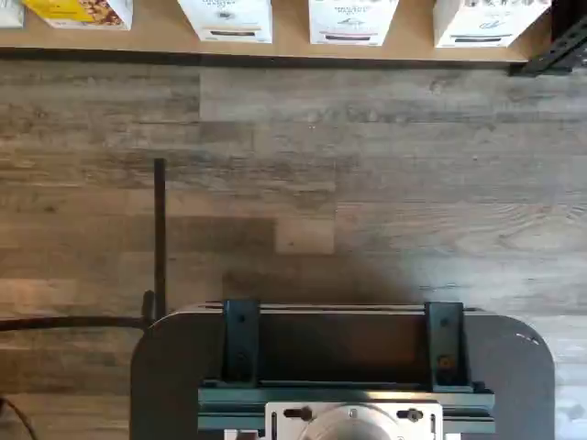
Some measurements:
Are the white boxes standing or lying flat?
Standing upright
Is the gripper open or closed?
Can't tell, jaws not visible
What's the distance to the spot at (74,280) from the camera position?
Around 100 cm
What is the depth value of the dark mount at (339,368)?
Around 65 cm
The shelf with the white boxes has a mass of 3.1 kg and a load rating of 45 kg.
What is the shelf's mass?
The shelf's mass is 3.1 kg.
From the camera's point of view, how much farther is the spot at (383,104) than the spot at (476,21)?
Around 19 cm
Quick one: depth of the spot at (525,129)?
Around 98 cm
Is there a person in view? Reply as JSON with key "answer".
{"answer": "no"}
